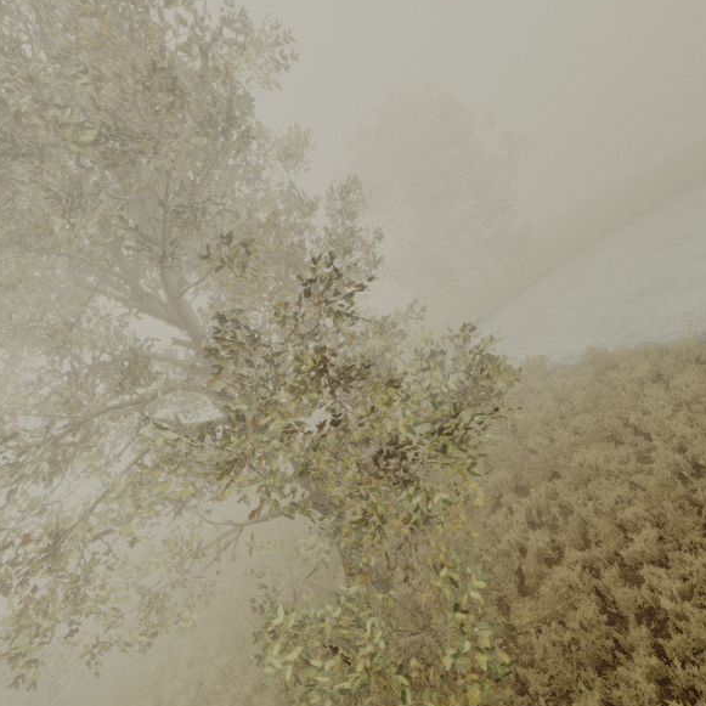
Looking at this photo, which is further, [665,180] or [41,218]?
[665,180]

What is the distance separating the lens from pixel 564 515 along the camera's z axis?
8.28 m

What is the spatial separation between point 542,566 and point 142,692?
40.9ft

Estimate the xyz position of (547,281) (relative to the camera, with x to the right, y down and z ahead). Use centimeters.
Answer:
(1274, -471, 2599)

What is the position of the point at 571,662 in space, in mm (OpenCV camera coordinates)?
(3083, 4385, 5567)

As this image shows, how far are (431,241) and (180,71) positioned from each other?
3110cm

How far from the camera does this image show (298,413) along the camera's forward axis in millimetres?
4725

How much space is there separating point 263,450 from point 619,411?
29.5ft

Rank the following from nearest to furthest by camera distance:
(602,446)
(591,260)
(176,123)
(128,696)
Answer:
(176,123) < (602,446) < (128,696) < (591,260)

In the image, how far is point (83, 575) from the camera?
6.33 metres

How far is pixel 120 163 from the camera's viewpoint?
5222 millimetres

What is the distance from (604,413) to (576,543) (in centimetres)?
379

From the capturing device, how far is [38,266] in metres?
8.41

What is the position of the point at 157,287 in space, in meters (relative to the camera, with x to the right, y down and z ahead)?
(-4.82, -1.61, 9.43)

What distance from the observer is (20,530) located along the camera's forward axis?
5892mm

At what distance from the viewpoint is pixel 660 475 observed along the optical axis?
6.95m

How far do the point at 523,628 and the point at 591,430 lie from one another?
4.80 m

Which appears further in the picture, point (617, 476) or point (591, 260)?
point (591, 260)

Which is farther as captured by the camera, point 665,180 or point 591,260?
point 665,180

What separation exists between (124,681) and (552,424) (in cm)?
1592

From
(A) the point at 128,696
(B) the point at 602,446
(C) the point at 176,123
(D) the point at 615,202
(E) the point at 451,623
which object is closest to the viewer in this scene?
(E) the point at 451,623

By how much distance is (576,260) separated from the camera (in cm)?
2600
